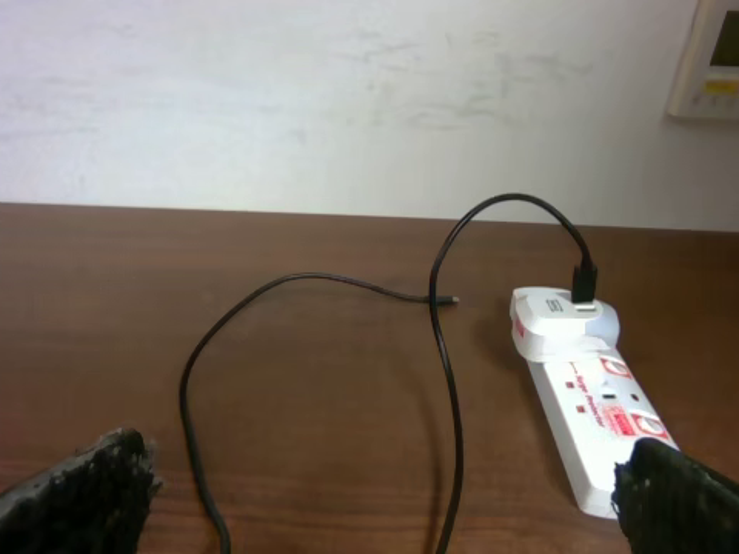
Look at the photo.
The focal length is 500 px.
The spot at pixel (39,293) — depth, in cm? 46.3
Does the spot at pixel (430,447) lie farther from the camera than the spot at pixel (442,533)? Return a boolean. True
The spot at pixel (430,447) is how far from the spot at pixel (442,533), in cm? 5.8
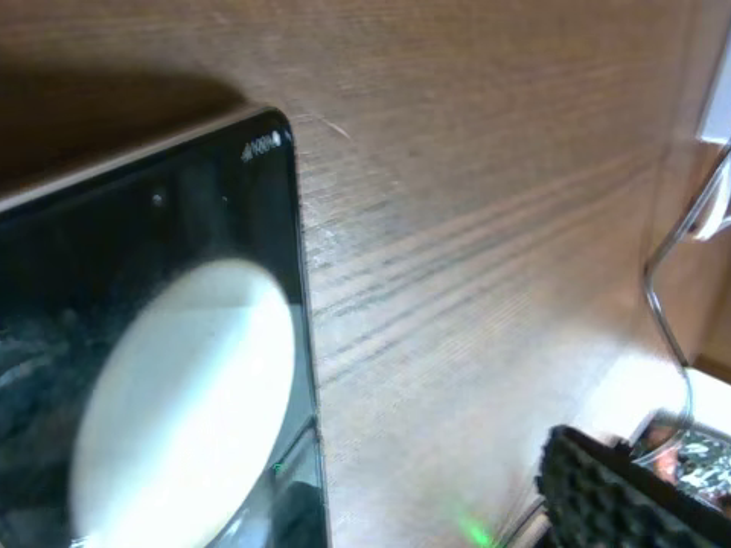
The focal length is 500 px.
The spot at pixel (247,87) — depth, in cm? 9.5
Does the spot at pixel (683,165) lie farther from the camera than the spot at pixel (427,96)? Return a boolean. True
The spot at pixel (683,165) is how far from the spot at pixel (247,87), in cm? 31.9
